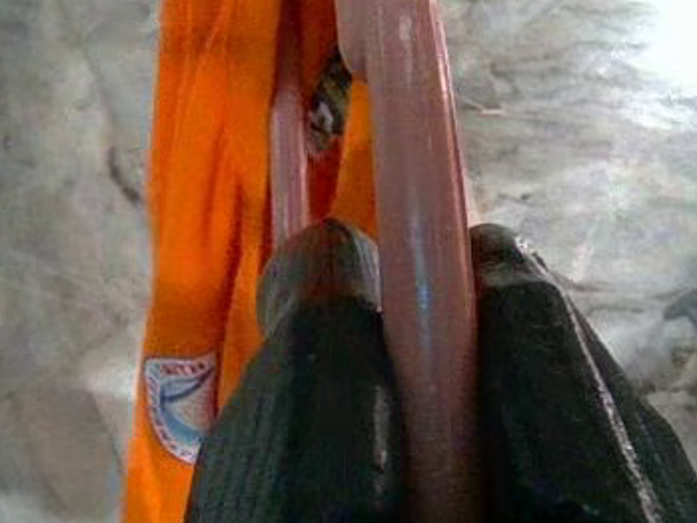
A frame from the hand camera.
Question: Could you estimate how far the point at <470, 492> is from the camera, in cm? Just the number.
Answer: 6.5

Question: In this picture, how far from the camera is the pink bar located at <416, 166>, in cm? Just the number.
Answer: 7.2

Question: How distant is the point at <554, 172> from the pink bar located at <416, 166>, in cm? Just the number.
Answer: 120.9

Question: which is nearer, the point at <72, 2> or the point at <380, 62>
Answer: point at <380, 62>

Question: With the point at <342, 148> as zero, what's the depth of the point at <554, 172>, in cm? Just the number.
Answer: 110.9

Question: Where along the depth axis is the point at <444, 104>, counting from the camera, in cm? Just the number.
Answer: 7.5

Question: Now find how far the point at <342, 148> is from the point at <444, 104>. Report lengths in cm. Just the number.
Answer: 5.1

